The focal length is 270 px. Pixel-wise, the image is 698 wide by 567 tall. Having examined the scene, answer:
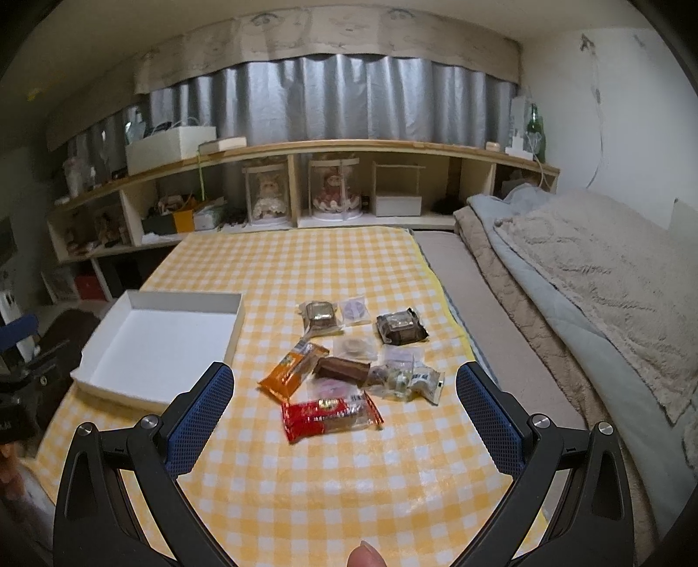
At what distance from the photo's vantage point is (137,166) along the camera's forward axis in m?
0.67

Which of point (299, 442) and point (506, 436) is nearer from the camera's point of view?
point (506, 436)

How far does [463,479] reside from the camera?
0.25m

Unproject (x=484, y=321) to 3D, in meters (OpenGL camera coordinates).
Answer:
(0.316, -0.080, -0.540)

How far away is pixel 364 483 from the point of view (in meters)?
0.26

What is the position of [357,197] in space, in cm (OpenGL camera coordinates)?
(5.1, 32.3, -94.1)

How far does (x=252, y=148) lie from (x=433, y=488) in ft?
3.00

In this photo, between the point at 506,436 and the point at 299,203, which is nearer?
the point at 506,436

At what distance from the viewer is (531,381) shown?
39.0 centimetres

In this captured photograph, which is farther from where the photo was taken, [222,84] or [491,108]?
[491,108]

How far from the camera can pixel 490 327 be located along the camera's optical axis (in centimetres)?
52.4

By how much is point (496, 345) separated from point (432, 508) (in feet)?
1.18

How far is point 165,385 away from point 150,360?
81mm

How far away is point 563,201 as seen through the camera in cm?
55.2

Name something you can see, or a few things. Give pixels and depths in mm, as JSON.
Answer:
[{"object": "small pale round-printed sachet", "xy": [356, 311], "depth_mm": 550}, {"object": "red rectangular wrapper", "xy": [330, 413], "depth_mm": 330}, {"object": "orange foil packet", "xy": [293, 370], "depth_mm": 402}, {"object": "shallow white cardboard box", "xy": [238, 325], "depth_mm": 485}, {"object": "long wooden shelf", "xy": [306, 148], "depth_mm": 732}, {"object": "dark square wrapped cake", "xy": [402, 327], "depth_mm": 475}]

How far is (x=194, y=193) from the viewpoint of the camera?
1.02m

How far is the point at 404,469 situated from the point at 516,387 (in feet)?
0.87

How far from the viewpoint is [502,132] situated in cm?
95.6
